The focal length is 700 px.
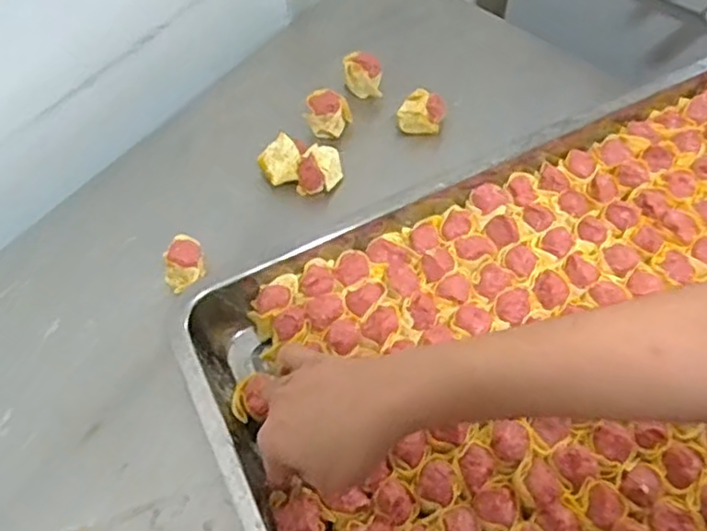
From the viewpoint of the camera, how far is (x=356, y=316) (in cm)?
50.3

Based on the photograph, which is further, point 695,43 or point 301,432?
point 695,43

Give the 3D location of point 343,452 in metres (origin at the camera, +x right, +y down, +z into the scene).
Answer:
(-0.005, 0.095, 0.357)

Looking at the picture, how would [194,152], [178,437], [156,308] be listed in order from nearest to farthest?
[178,437]
[156,308]
[194,152]

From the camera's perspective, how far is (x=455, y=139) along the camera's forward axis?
641 mm

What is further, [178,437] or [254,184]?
[254,184]

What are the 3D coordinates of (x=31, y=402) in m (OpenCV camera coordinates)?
(-0.236, 0.100, 0.513)

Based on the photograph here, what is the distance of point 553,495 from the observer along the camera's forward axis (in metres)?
0.43

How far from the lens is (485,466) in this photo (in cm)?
44.8

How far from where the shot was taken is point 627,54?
2.900ft

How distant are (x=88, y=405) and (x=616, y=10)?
0.73m

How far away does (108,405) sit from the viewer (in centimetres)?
50.9

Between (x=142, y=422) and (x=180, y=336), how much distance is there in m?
0.08

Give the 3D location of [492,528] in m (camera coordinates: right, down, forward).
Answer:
(0.085, 0.161, 0.429)

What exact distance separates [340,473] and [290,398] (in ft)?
0.17

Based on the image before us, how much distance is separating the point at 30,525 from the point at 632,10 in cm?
80.4

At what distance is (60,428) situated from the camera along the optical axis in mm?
500

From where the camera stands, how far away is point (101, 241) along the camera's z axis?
58.3 cm

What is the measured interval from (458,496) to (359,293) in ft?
0.51

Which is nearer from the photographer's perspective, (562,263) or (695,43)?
(562,263)

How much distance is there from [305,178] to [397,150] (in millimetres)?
100

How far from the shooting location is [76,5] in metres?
0.63

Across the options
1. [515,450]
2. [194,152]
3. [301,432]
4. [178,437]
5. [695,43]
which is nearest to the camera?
[301,432]
